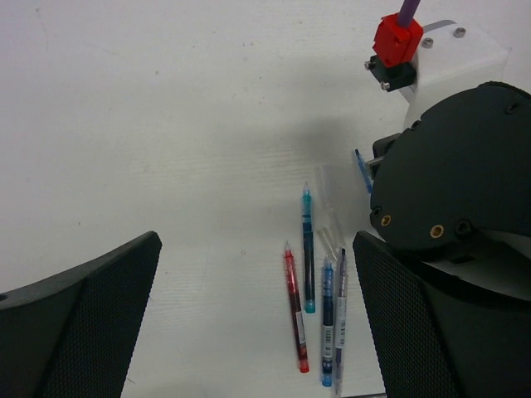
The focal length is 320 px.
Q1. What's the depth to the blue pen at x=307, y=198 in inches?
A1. about 12.2 inches

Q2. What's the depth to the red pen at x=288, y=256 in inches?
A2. about 12.0 inches

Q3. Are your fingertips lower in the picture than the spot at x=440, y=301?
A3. no

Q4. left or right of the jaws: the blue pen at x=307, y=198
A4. right

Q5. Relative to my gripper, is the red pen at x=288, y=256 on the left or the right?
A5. right

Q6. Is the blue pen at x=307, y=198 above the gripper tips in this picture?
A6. yes

